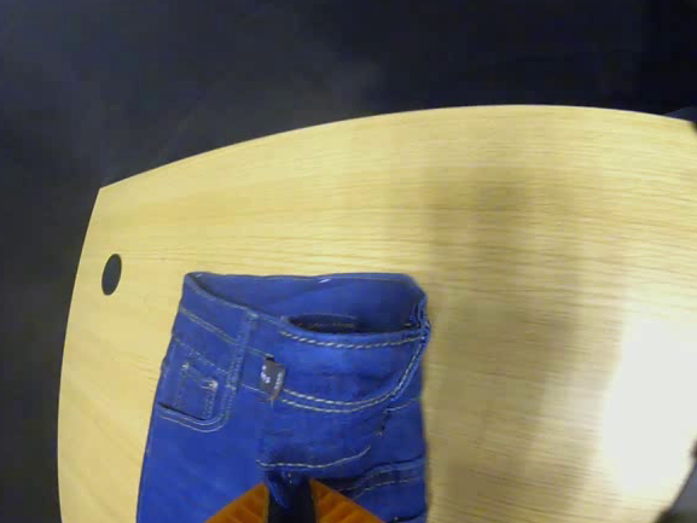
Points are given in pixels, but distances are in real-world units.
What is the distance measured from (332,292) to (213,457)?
160mm

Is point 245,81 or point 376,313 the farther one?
point 245,81

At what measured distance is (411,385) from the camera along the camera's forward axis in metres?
0.180

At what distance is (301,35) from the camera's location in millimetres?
526

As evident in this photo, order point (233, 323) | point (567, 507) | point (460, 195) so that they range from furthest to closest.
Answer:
point (233, 323), point (460, 195), point (567, 507)

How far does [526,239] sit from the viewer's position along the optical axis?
18.1 cm

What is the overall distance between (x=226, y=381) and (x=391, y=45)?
666 millimetres

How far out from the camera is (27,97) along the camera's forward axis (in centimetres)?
35.4

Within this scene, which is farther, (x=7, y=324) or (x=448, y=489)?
(x=7, y=324)

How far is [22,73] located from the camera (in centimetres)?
32.8

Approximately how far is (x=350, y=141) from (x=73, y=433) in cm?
54.5

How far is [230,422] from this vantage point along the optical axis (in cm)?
22.9

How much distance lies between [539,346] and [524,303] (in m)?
0.024

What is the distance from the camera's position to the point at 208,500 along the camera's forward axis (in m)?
0.220

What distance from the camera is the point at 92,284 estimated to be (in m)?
0.438

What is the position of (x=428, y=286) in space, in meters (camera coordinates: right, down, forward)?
(0.042, 0.014, 0.201)

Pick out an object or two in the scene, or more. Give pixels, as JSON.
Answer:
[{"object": "jeans", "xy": [297, 362]}]

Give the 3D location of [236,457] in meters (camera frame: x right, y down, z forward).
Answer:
(-0.071, 0.146, 0.218)
